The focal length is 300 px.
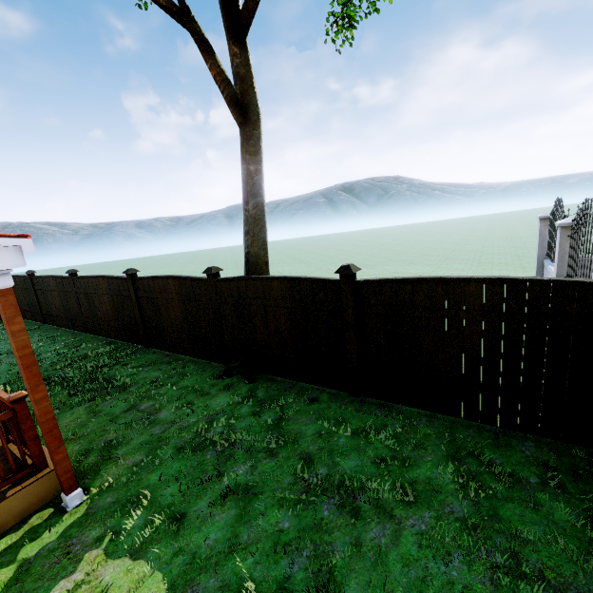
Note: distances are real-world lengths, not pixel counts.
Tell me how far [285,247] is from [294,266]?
1874cm

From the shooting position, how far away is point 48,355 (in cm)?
877

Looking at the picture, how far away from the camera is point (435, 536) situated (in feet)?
9.43

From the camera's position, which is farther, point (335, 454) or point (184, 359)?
point (184, 359)

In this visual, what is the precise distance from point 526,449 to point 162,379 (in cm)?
634

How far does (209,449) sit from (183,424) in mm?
811

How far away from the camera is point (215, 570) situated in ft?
9.13

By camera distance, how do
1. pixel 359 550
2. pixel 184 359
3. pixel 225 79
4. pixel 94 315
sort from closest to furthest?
pixel 359 550 < pixel 225 79 < pixel 184 359 < pixel 94 315

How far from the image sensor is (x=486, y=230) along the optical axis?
33.3 m

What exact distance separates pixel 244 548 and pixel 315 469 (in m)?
1.15

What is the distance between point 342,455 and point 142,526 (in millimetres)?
2391

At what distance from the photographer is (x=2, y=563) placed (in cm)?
305

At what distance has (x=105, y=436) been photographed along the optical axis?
4853 mm

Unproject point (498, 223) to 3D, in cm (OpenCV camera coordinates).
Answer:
(2647, -955, 4004)

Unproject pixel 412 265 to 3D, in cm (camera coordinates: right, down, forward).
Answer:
(675, -180, 1769)

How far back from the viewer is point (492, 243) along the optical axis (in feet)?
75.3

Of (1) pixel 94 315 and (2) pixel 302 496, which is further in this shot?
(1) pixel 94 315

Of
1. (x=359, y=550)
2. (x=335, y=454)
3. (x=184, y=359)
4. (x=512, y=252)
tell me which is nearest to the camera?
(x=359, y=550)

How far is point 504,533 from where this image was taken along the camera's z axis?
2843mm

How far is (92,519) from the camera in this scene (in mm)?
3429

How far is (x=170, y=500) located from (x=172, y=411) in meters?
1.96

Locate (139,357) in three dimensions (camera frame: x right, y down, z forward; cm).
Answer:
(-410, 159, 790)

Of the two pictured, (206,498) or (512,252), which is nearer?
(206,498)
